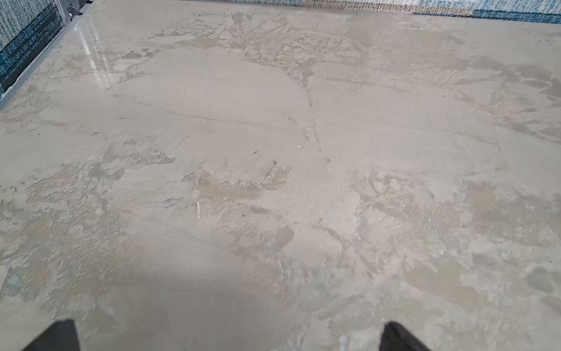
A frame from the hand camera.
1. What depth would a depth sensor at the camera report for the surface at (244, 282)? I need it in cm.
18 centimeters
2. is the surface at (166, 116) more distant from the lens than the surface at (299, 276)
Return a boolean.
true
3. Depth reading at the surface at (324, 171)? I need it in cm.
23 centimeters
4. From the camera's point of view, which is nearer: the surface at (152, 309) or the surface at (38, 6)?
the surface at (152, 309)
5. Along the viewing direction, how far away is the surface at (226, 215)? I need it in cm.
20 centimeters
6. In the actual world, the surface at (226, 215) is how far from the surface at (244, 282)? I need it in cm.
4 centimeters
